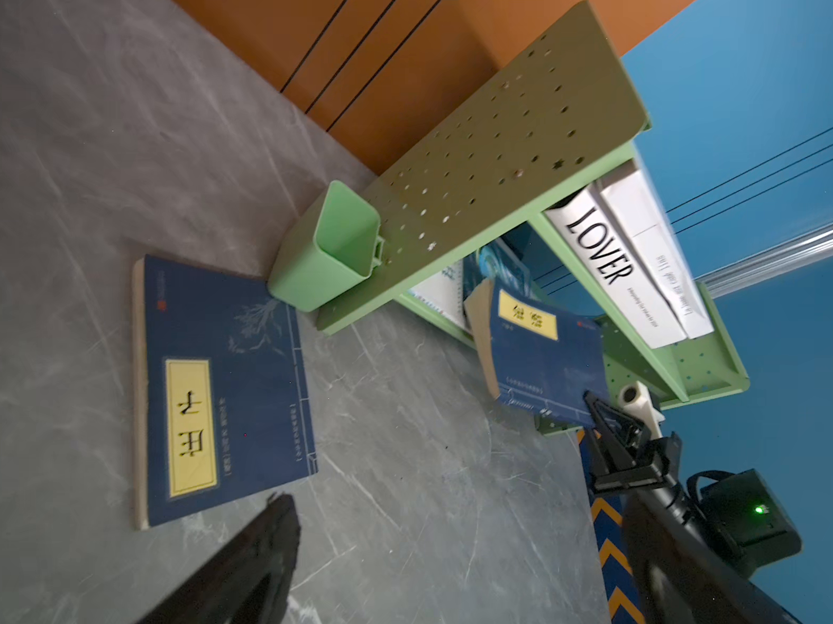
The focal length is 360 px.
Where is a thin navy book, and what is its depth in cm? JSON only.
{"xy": [223, 434], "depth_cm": 28.9}
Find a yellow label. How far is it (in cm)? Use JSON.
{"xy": [188, 373], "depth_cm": 28.1}
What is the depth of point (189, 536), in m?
0.262
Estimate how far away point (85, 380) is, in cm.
24.7
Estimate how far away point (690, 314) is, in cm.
36.8
